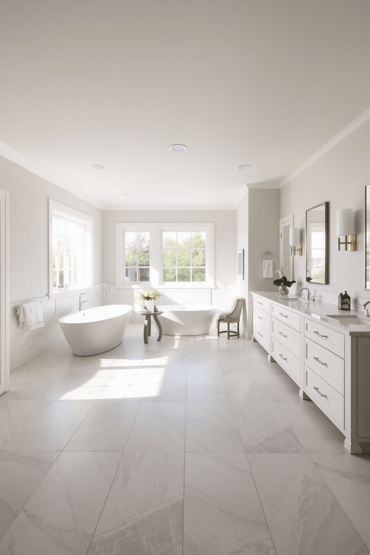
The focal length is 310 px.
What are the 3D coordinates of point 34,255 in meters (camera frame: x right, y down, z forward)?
(-2.10, -0.31, 4.29)

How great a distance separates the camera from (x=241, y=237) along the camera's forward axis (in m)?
6.19

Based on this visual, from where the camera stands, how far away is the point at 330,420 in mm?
2541

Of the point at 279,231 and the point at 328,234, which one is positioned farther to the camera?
the point at 279,231

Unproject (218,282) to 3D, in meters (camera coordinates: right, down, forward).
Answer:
(0.76, 0.12, 7.02)

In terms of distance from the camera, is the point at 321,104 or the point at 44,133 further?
the point at 44,133

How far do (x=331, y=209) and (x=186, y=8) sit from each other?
2.54 m

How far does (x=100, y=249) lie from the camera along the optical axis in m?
6.98

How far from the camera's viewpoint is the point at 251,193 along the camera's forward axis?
210 inches

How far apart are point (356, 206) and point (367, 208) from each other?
22 cm

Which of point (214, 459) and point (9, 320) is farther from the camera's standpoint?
point (9, 320)

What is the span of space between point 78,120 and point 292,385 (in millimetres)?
3466

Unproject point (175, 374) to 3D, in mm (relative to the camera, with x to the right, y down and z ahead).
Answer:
(-109, 1152, 3664)

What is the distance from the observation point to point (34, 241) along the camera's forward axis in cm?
431

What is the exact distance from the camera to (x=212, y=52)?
2.02 m

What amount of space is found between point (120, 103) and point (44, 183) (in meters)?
2.47

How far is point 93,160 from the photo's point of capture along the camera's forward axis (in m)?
4.10

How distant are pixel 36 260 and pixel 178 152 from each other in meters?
2.47

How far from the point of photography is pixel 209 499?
1.67m

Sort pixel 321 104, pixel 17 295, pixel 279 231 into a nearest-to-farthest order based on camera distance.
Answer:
pixel 321 104 → pixel 17 295 → pixel 279 231

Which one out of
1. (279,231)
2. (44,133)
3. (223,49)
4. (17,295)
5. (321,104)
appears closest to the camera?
(223,49)

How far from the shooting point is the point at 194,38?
1900 mm

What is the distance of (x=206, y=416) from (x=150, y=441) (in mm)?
588
